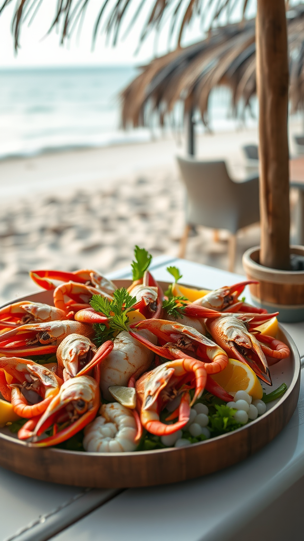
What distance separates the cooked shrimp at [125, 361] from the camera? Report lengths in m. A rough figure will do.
0.83 meters
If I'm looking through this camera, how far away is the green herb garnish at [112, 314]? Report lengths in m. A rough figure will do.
0.92 meters
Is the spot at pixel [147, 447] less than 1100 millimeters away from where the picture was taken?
Yes
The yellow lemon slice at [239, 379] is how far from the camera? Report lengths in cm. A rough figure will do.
84 centimeters
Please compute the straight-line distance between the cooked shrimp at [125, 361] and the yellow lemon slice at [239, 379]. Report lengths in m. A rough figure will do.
0.14 meters
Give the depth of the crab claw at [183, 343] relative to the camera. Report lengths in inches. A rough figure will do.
34 inches
